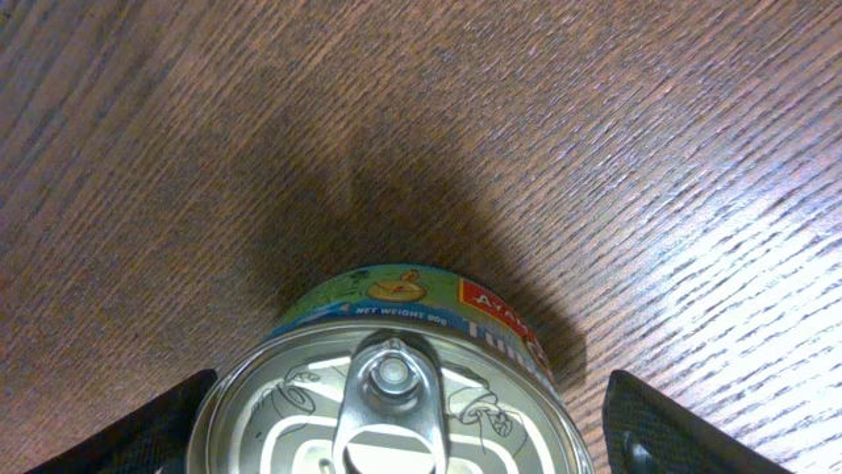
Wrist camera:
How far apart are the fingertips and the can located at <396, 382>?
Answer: 27 millimetres.
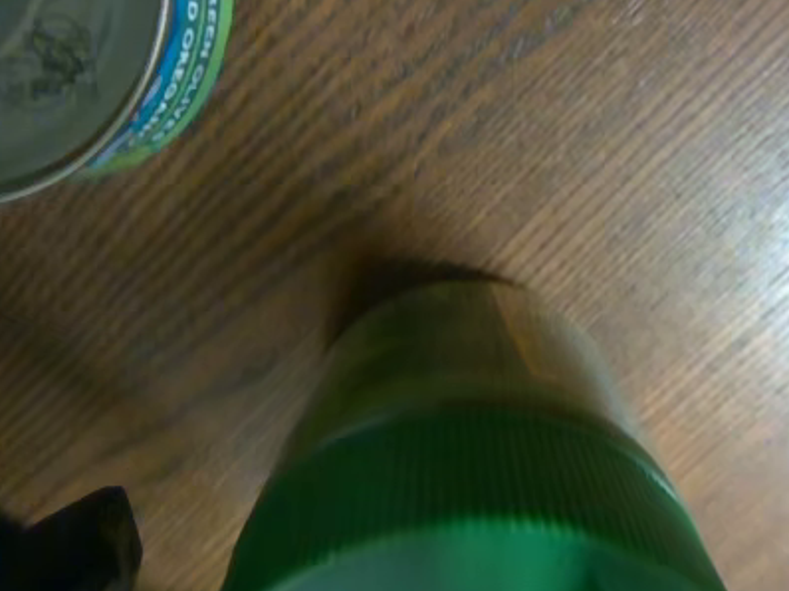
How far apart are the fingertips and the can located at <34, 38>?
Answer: 96 millimetres.
